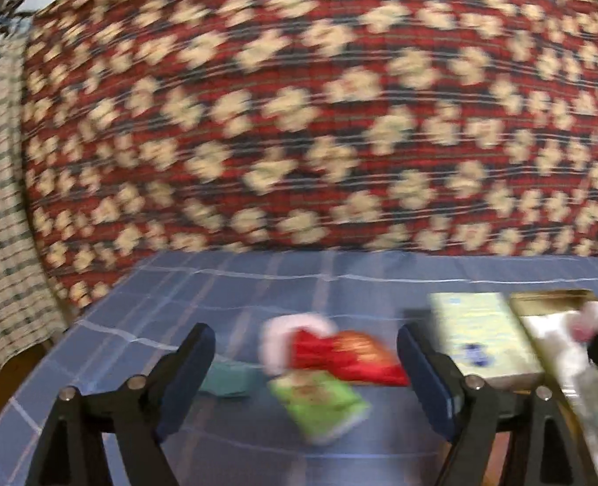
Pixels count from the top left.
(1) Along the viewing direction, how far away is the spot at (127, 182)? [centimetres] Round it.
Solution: Approximately 49 centimetres.
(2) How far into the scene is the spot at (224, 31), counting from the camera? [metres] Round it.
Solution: Somewhere near 0.34 metres.
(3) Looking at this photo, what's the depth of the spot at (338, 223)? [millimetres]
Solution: It's roughly 461 millimetres from the lens.
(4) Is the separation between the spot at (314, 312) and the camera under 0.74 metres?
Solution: yes
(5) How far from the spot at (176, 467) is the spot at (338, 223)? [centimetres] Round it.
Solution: It comes to 42 centimetres.
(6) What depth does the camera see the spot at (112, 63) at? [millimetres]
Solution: Its depth is about 353 millimetres.
